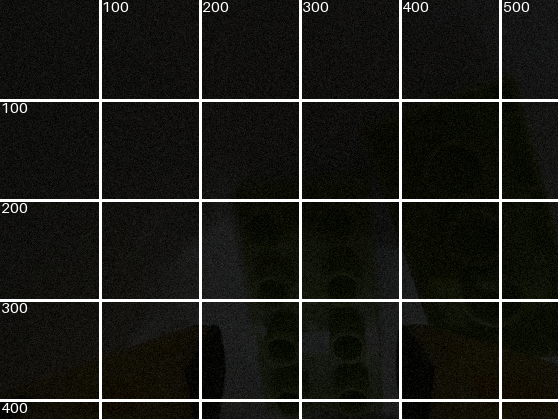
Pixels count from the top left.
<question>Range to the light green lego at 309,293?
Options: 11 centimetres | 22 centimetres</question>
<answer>11 centimetres</answer>
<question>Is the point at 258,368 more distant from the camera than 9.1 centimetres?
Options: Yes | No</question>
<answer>Yes</answer>
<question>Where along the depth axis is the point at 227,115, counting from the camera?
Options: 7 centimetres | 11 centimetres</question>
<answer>11 centimetres</answer>
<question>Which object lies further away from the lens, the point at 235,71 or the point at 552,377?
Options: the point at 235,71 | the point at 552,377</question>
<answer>the point at 235,71</answer>
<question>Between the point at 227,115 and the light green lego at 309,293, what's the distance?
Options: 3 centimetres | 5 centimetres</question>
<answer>5 centimetres</answer>
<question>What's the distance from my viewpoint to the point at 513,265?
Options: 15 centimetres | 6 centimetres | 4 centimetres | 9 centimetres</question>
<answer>9 centimetres</answer>
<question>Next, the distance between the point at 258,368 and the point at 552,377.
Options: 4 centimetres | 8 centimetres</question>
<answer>8 centimetres</answer>
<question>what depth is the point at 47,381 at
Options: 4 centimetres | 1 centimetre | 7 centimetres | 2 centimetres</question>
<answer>7 centimetres</answer>
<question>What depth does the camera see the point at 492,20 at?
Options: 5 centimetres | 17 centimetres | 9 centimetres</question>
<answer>9 centimetres</answer>
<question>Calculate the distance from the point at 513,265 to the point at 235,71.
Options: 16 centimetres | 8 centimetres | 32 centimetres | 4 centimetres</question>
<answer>8 centimetres</answer>
